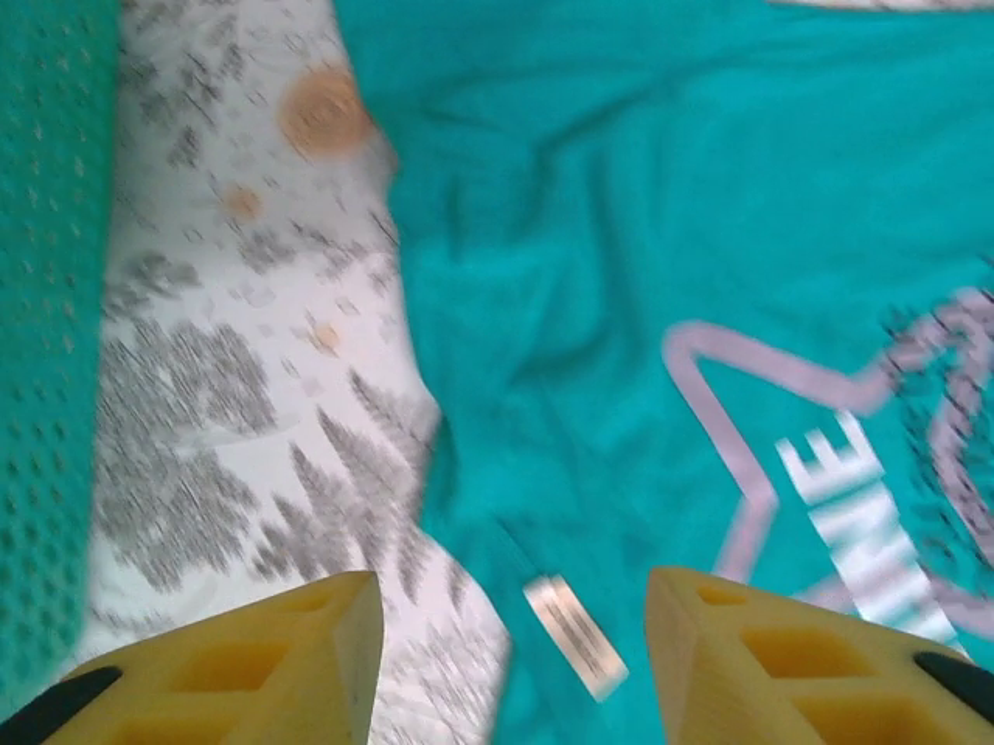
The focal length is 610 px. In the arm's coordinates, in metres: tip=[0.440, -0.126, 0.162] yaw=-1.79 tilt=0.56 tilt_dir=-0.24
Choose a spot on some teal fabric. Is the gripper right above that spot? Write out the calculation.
Teal fabric: at (643, 187)
Spot straight below the gripper: (507, 502)
Error right in the picture ~ 0.056 m
Error up in the picture ~ 0.124 m
Picture right, in the arm's axes = (cos(yaw), sin(yaw)) = (cos(-1.79), sin(-1.79)) = (-0.217, -0.976)
Picture up, in the arm's axes = (-sin(yaw), cos(yaw)) = (0.976, -0.217)
Move = error right * picture right + error up * picture up = 0.056 * (-0.217, -0.976) + 0.124 * (0.976, -0.217) = (0.109, -0.082) m
Target = tip + move = (0.440, -0.126) + (0.109, -0.082) = (0.549, -0.208) m
Length of the move = sqrt(0.109**2 + (-0.082)**2) = 0.136 m
Lined up (within 0.02 m)? 0.136 >= 0.02, so no
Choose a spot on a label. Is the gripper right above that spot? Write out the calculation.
Label: at (570, 627)
Spot straight below the gripper: (507, 502)
Error right in the picture ~ 0.023 m
Error up in the picture ~ -0.049 m
Picture right, in the arm's axes = (cos(yaw), sin(yaw)) = (cos(-1.79), sin(-1.79)) = (-0.217, -0.976)
Picture up, in the arm's axes = (-sin(yaw), cos(yaw)) = (0.976, -0.217)
Move = error right * picture right + error up * picture up = 0.023 * (-0.217, -0.976) + (-0.049) * (0.976, -0.217) = (-0.053, -0.012) m
Target = tip + move = (0.440, -0.126) + (-0.053, -0.012) = (0.387, -0.138) m
Length of the move = sqrt((-0.053)**2 + (-0.012)**2) = 0.054 m
Lined up (within 0.02 m)? 0.054 >= 0.02, so no
